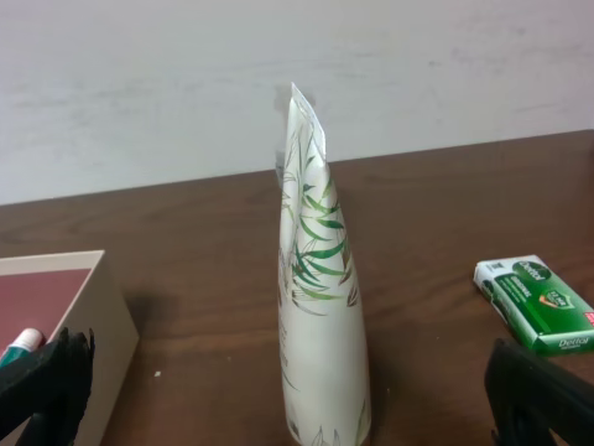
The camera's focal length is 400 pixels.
> Test item: indicate whether the tube at <321, 285> is located left or right of the gripper.
Right for the tube at <321, 285>.
